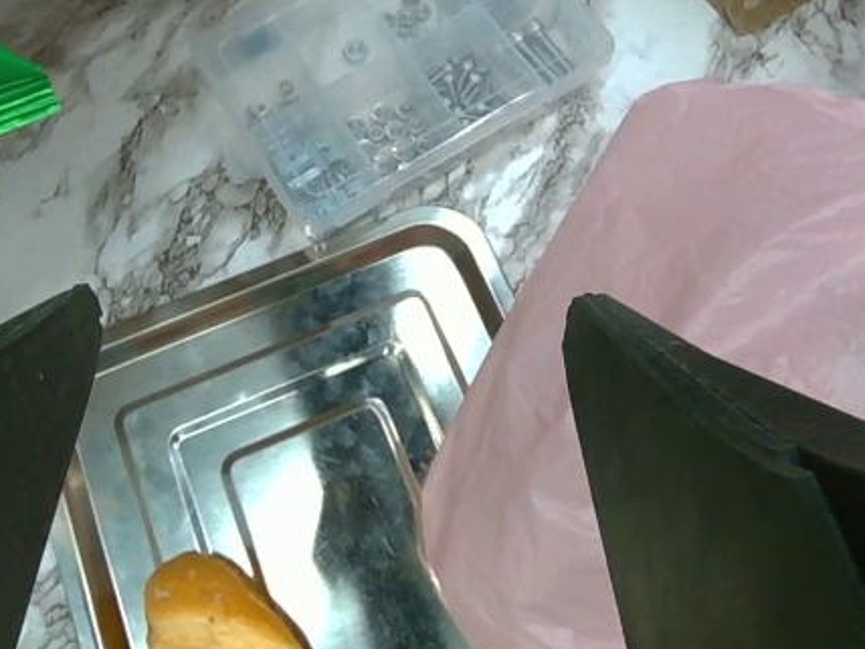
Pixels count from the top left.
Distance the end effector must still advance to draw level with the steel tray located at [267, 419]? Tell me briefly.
10.0 centimetres from the fingertips.
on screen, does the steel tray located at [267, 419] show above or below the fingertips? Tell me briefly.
In the image, the steel tray located at [267, 419] is below the fingertips.
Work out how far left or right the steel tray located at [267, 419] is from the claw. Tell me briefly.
Something like 4.6 centimetres to the left.
